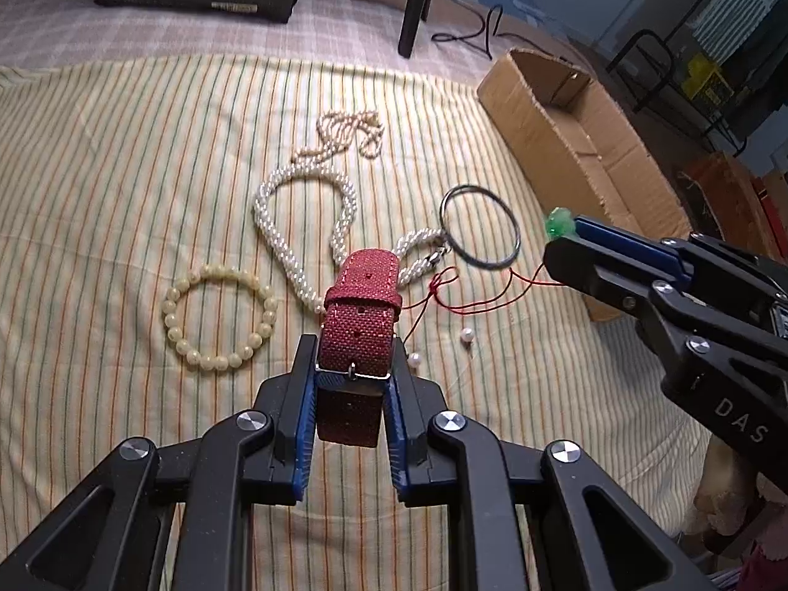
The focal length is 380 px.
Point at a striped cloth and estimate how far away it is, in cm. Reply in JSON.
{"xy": [30, 213], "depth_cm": 17.9}
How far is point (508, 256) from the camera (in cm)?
26.3
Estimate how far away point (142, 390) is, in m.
0.165
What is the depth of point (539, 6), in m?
0.695
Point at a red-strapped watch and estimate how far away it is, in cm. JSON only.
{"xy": [361, 302], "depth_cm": 10.3}
